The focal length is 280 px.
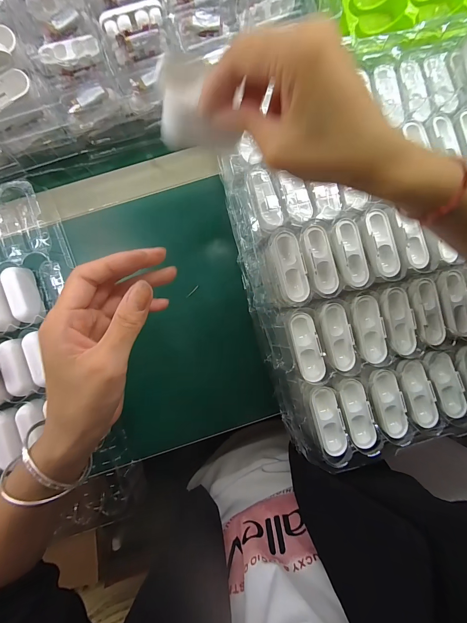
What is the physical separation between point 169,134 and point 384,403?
0.971 feet

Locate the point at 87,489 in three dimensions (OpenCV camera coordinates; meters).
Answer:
(-0.173, 0.210, 0.335)

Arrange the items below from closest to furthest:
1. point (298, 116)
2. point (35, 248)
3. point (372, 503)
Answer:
1. point (298, 116)
2. point (372, 503)
3. point (35, 248)

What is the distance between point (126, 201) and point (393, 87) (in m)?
0.319

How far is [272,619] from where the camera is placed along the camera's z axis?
18.5 cm

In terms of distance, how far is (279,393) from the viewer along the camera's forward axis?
31.1 centimetres

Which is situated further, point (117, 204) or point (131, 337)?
point (117, 204)

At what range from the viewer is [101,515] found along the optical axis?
311mm

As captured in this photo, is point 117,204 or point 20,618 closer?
point 20,618

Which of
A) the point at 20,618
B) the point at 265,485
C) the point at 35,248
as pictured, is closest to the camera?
the point at 20,618

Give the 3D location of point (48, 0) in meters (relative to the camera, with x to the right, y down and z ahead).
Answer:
(-0.201, -0.339, 0.308)

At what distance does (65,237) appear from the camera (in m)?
0.338

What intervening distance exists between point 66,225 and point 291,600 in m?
0.410

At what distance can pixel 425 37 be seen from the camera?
0.282 metres

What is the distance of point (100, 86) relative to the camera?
0.955ft

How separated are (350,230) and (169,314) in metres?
0.217

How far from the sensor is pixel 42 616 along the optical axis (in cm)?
23.4

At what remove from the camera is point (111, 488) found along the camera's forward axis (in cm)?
33.3

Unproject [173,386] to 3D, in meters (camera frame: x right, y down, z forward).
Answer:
(-0.073, 0.091, 0.342)

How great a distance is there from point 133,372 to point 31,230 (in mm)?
204

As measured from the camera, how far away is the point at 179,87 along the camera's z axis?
0.639 ft

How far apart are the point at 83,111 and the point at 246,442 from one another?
0.472 m

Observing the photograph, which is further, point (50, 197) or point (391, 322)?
point (50, 197)
